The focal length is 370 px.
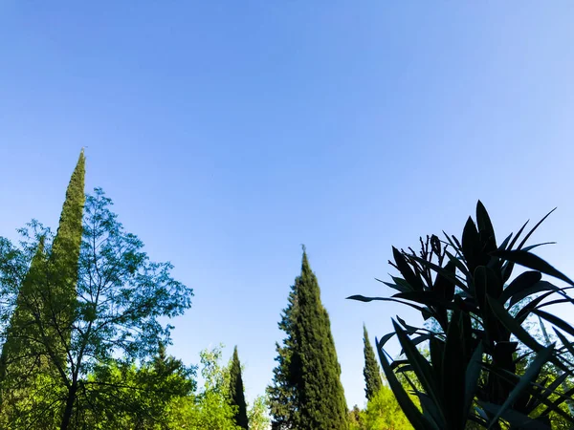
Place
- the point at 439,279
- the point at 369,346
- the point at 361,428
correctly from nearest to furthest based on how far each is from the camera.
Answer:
the point at 439,279 < the point at 361,428 < the point at 369,346

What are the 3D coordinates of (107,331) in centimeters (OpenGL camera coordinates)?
(-518, -335, -1071)

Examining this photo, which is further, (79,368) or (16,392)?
(16,392)

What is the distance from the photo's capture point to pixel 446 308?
2195mm

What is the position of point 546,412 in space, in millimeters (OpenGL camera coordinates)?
(1227, -933, -1754)

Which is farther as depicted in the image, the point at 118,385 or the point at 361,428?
the point at 361,428

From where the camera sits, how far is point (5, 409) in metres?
13.3

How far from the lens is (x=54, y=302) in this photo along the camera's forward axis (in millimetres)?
10578

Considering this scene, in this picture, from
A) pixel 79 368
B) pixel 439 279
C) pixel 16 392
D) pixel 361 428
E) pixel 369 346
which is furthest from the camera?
pixel 369 346

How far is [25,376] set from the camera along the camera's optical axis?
33.8 ft

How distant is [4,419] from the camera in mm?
13422

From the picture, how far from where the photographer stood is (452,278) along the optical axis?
2072mm

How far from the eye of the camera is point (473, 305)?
207 centimetres

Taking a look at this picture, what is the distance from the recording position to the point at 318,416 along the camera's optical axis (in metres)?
21.5

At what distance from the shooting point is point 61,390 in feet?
37.1

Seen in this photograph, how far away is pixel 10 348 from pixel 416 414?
1182 cm

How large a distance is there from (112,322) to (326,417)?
50.6ft

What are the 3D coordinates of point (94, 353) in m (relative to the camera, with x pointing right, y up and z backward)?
(-5.33, -3.82, -10.26)

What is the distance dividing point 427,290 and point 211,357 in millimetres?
34974

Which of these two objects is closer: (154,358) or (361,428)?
(154,358)

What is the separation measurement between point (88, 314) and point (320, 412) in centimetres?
1637

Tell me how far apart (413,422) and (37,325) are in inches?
466

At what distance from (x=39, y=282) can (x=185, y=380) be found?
509 centimetres
